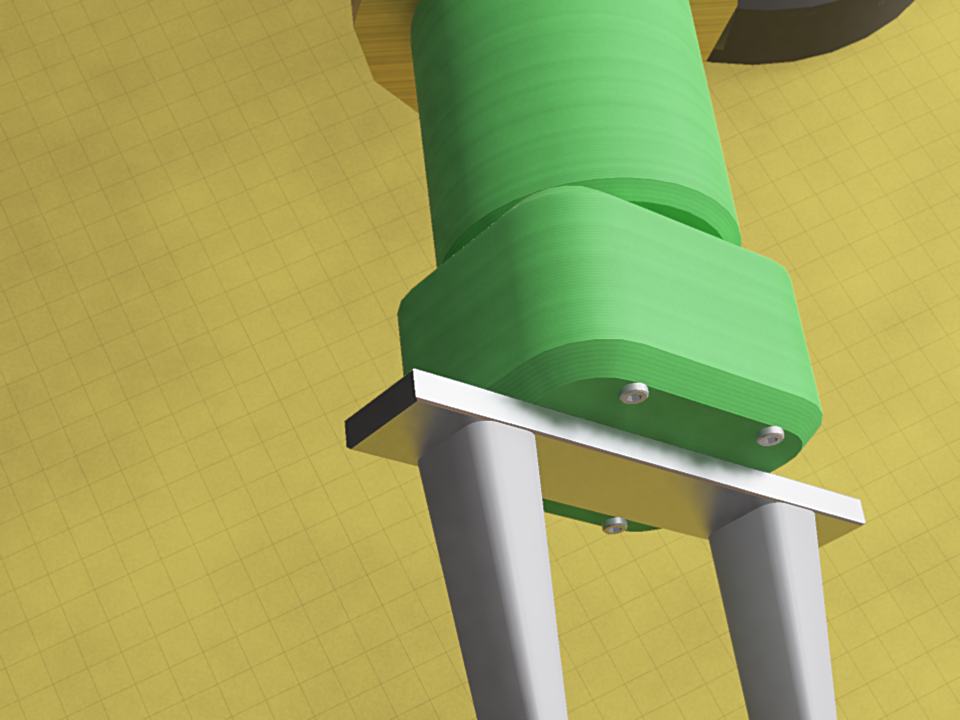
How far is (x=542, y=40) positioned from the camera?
0.326 m

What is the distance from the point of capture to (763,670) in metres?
0.314

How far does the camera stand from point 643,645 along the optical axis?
17.33 inches

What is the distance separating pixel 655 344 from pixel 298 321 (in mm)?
204

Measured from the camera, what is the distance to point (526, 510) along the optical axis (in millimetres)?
279

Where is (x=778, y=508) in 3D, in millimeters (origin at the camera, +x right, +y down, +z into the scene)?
(56, 28, 323)

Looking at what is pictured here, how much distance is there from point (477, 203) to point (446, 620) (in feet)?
0.513

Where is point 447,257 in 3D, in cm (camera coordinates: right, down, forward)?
(-0.6, -1.9, 32.6)

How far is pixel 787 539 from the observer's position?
32.0cm

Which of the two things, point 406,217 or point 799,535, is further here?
point 406,217

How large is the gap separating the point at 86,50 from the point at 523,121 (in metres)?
0.236

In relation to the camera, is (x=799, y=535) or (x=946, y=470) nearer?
(x=799, y=535)

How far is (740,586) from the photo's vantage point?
0.323 meters

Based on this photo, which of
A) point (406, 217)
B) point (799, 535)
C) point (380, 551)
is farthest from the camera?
point (406, 217)

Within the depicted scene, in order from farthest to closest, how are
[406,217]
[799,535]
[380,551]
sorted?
[406,217] > [380,551] > [799,535]

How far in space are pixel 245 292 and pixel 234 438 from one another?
0.044m

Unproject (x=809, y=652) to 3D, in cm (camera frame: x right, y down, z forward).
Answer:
(5.9, 5.3, 31.0)

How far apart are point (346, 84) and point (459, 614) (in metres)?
0.266

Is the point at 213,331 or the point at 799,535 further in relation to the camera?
the point at 213,331

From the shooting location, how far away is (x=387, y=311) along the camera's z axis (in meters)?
0.479

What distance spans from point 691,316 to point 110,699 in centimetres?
20.6

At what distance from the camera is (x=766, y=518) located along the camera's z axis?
1.057 feet

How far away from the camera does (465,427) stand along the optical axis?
0.928 feet
